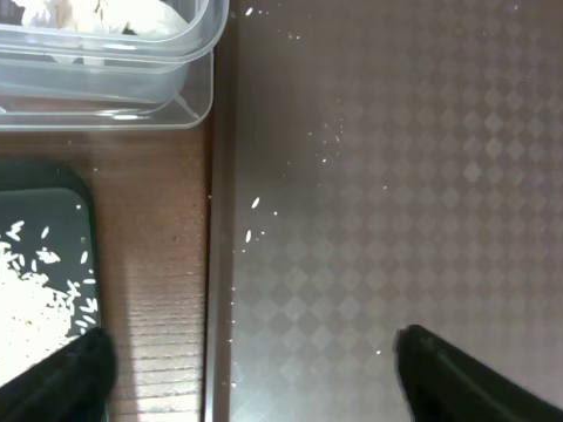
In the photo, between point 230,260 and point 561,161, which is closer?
point 230,260

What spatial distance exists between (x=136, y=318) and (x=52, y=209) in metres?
0.07

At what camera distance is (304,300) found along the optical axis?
0.23 m

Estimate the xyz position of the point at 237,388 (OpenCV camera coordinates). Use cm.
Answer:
(-2.6, 10.2, 21.7)

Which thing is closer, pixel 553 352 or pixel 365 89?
pixel 365 89

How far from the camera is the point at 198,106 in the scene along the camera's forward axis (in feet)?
0.71

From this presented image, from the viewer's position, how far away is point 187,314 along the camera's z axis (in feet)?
0.70

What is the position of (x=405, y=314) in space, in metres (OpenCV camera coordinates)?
(0.078, 0.066, 0.249)

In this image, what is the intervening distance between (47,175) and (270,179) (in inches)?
4.86

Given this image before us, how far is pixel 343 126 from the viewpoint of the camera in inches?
9.59

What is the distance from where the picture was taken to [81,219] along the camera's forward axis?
198mm

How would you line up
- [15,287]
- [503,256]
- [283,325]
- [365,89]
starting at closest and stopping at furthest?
[15,287]
[283,325]
[365,89]
[503,256]

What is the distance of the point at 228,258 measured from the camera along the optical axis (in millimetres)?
219

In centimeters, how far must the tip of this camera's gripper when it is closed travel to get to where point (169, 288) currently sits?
13.0

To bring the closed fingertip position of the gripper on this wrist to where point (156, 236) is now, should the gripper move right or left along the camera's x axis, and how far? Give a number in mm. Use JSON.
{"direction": "left", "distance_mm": 63}

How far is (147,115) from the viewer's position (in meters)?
0.21

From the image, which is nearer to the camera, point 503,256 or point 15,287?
point 15,287

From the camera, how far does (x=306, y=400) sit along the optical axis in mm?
228

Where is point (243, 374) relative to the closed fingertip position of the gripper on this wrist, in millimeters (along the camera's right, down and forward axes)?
(-14, 61, 124)

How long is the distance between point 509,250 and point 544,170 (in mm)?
65

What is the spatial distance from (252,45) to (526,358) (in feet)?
0.91

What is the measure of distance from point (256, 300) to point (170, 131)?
0.360 feet

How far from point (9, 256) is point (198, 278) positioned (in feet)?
0.33

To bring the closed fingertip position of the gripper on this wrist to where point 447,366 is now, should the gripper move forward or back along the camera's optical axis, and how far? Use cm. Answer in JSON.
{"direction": "back", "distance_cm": 1.9}

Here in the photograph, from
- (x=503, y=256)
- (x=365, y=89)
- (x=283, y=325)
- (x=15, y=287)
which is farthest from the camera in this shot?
(x=503, y=256)

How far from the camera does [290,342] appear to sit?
22.7 cm

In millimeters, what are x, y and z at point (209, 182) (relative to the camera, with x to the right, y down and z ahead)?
(-42, -17, 221)
